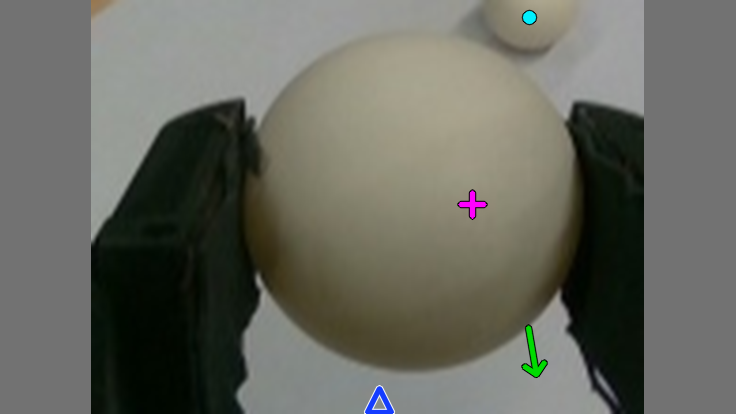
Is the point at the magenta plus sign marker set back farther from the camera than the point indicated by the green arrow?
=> No
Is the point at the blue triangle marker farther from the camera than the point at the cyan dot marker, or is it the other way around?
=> The point at the cyan dot marker
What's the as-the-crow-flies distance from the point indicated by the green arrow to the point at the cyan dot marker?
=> 0.146 m
